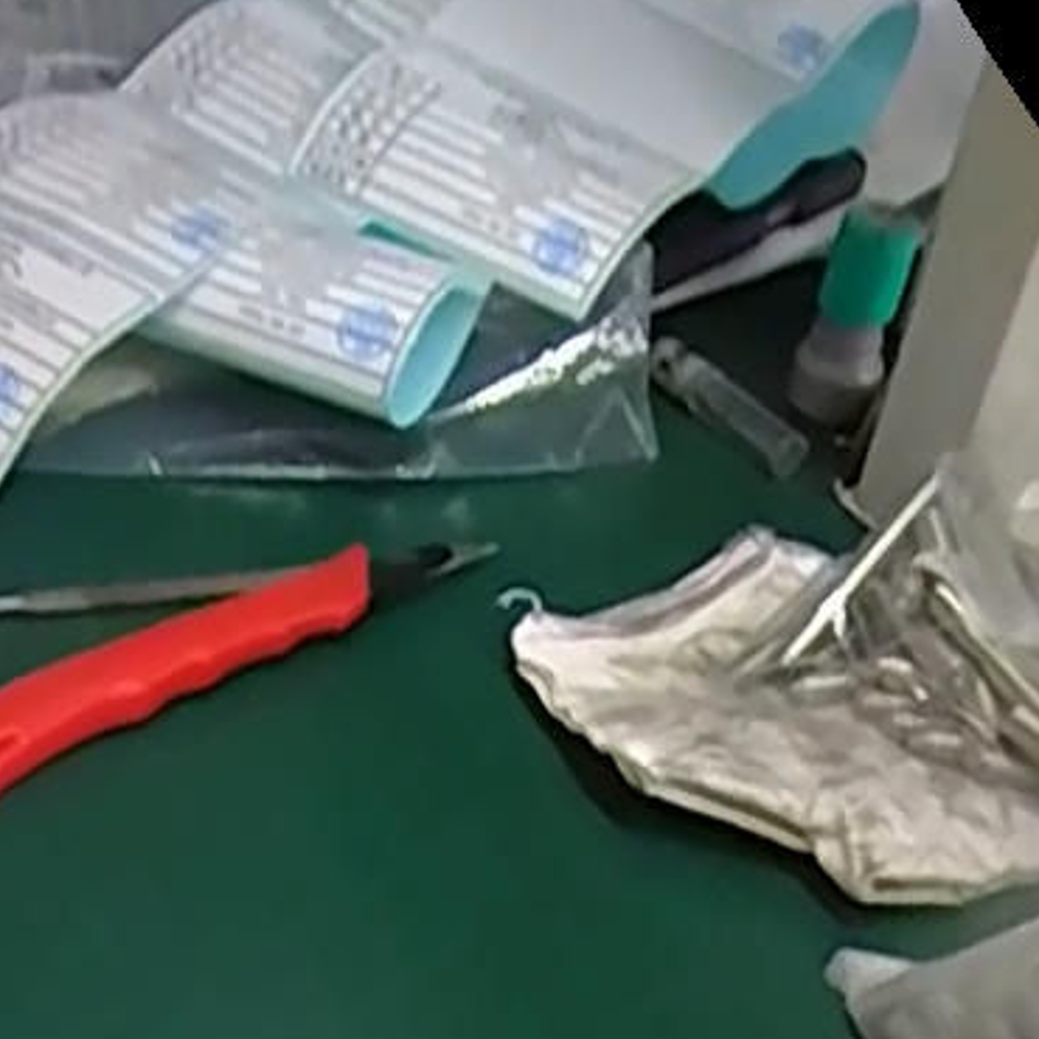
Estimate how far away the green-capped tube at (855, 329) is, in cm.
48.5
